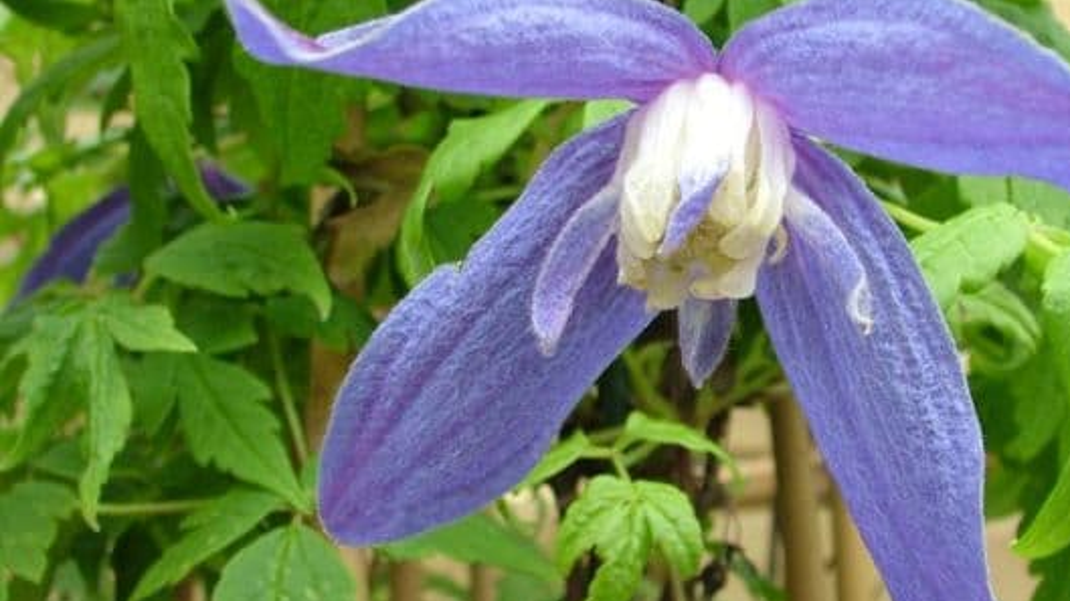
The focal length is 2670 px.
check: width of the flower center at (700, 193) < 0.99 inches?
yep
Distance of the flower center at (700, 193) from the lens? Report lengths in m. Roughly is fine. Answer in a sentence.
Measured from the camera, the flower center at (700, 193) is 0.20 metres away.
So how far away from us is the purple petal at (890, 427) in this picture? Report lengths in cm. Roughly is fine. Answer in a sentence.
The purple petal at (890, 427) appears at a camera distance of 22 centimetres.
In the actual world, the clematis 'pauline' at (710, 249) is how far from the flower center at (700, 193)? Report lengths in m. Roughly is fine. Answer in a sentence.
Between the clematis 'pauline' at (710, 249) and the flower center at (700, 193), the distance is 0.01 metres.
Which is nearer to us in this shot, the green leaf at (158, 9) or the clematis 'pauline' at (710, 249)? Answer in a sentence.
Of the green leaf at (158, 9) and the clematis 'pauline' at (710, 249), the lower depth value goes to the clematis 'pauline'.
